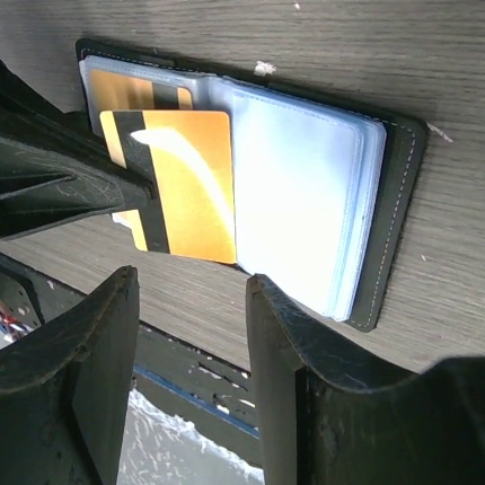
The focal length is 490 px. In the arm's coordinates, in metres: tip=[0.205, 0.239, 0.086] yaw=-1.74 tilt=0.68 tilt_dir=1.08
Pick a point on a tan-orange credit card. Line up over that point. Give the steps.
Tan-orange credit card: pixel (167, 143)
Where the gripper would land: (295, 186)
Error right in the image ≈ -0.055 m
Error up in the image ≈ 0.004 m
Image right, in the arm's axes = (cos(yaw), sin(yaw)) = (cos(-1.74), sin(-1.74)) = (-0.168, -0.986)
Image up, in the arm's axes = (-sin(yaw), cos(yaw)) = (0.986, -0.168)
Move = error right · image right + error up · image up = -0.055 · (-0.168, -0.986) + 0.004 · (0.986, -0.168) = (0.013, 0.054) m
Target = tip + move = (0.205, 0.239) + (0.013, 0.054) = (0.218, 0.293) m
Length of the move = √(0.013² + 0.054²) = 0.056 m
Lined up before moving (within 0.02 m)? 0.056 ≥ 0.02, so no
